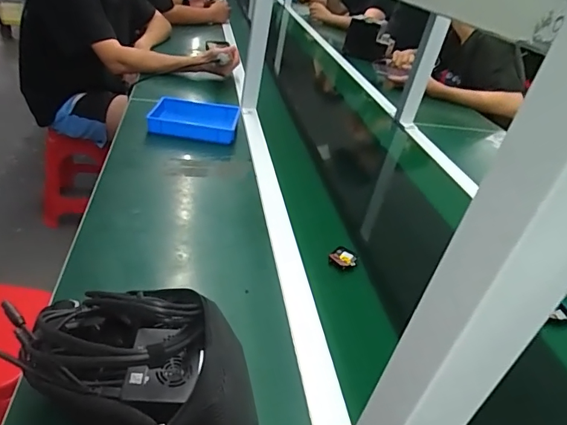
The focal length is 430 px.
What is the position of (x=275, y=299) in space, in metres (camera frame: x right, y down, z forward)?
(-0.013, 0.114, 0.570)

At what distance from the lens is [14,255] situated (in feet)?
4.98

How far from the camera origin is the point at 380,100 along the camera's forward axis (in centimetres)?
141.1

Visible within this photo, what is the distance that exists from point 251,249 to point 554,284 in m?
0.45

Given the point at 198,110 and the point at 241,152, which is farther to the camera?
the point at 198,110

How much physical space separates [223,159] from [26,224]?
3.515ft

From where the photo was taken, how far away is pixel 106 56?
121.8 cm

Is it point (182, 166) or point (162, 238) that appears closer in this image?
point (162, 238)

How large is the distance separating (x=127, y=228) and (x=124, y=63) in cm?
77.7

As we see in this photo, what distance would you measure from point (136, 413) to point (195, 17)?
191.7 centimetres

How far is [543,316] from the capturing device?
233 millimetres

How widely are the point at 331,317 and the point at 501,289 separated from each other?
45.5 cm

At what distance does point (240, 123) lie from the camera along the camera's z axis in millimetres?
1019

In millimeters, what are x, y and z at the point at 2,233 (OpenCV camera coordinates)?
(-1051, 76, 1485)

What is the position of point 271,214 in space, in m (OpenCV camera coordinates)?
(-0.042, 0.006, 1.319)

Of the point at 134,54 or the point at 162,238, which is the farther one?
the point at 134,54

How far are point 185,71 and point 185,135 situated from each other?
42.0 centimetres

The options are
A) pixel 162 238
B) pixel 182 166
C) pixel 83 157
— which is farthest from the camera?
pixel 83 157

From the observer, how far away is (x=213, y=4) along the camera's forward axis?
193.8 centimetres

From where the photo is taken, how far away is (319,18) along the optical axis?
230.7 cm

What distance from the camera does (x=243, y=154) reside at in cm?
92.0

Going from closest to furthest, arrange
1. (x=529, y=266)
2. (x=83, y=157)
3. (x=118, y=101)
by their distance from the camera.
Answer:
(x=529, y=266)
(x=118, y=101)
(x=83, y=157)

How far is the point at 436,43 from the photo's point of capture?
1134 mm
